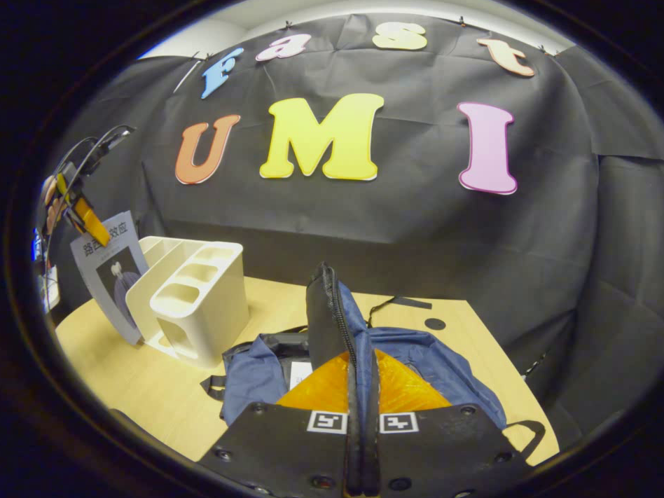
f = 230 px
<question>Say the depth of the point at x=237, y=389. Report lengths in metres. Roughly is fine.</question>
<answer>roughly 0.25m</answer>
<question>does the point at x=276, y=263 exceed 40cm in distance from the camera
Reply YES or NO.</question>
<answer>YES</answer>
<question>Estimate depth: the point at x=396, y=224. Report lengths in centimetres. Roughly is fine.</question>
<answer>roughly 58cm</answer>
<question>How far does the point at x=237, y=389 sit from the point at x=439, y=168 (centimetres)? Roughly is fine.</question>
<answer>roughly 67cm</answer>
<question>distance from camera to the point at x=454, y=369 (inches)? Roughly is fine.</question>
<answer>roughly 11in</answer>
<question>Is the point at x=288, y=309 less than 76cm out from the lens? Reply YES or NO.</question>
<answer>YES</answer>
